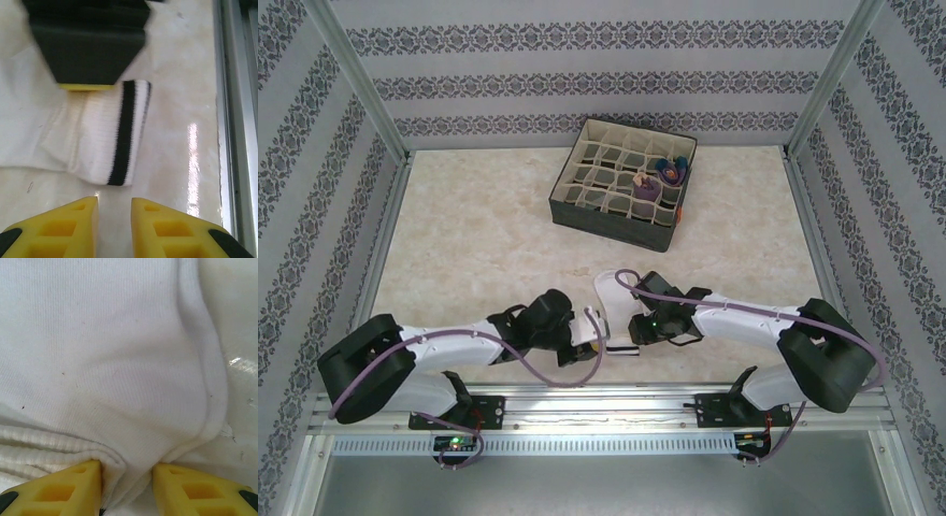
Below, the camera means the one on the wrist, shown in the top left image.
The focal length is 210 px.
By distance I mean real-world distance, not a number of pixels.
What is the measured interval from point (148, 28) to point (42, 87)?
11.0 centimetres

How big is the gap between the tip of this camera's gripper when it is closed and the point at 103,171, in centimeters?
3.8

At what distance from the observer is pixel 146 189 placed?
0.14m

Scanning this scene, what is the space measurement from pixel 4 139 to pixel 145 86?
0.353ft

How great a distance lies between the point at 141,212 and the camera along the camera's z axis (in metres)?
0.07

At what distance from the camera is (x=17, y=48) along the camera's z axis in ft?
0.58

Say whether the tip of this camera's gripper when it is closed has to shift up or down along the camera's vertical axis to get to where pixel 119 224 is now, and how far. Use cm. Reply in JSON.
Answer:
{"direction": "down", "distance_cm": 2.5}

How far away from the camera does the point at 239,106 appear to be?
17.1 cm

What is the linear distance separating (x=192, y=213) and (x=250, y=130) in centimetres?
7.7

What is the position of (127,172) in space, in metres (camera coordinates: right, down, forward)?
(-0.001, 0.027, 0.128)

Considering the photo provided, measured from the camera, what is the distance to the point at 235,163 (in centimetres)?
15.4

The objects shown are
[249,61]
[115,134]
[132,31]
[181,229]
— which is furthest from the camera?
[249,61]

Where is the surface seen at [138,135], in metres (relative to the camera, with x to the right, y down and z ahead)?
(0.006, 0.004, 0.141)

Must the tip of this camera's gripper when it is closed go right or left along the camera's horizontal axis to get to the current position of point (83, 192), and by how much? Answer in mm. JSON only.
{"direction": "left", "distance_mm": 24}

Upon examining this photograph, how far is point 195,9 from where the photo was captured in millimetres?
210

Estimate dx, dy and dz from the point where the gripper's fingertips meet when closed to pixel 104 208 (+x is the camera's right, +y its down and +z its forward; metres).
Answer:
(-0.009, 0.016, 0.041)

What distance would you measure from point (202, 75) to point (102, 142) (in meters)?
0.10

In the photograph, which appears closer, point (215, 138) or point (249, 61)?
point (215, 138)

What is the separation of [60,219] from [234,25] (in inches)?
8.77

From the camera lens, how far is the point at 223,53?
0.628 ft

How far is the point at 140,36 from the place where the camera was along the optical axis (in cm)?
10.9

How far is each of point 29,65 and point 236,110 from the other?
17.1 centimetres

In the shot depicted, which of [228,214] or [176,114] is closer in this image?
[228,214]

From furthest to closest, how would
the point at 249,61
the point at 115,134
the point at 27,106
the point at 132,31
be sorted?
the point at 249,61 > the point at 27,106 > the point at 115,134 > the point at 132,31

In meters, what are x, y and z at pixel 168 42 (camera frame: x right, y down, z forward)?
(0.035, -0.077, 0.191)

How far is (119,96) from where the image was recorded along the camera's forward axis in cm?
14.3

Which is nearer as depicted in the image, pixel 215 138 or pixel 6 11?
pixel 215 138
